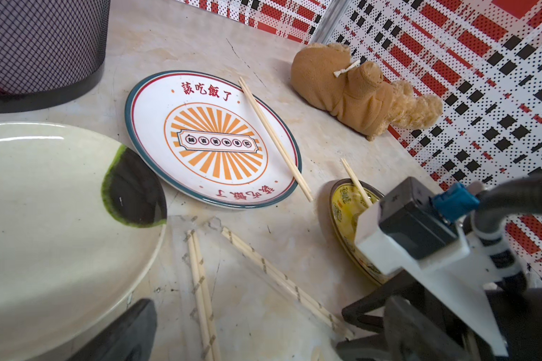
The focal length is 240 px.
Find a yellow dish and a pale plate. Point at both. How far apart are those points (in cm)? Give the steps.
Yellow dish: pixel (346, 203), depth ≈ 32.8 cm
Pale plate: pixel (45, 203), depth ≈ 16.5 cm
Offset across the image ≈ 26.1 cm
Depth offset = 32.8 - 16.5 = 16.3 cm
Distance = sqrt(offset across the image^2 + depth offset^2) = sqrt(26.1^2 + 16.3^2) = 30.8 cm
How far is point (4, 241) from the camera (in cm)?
14.2
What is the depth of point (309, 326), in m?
0.204
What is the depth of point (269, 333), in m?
0.185
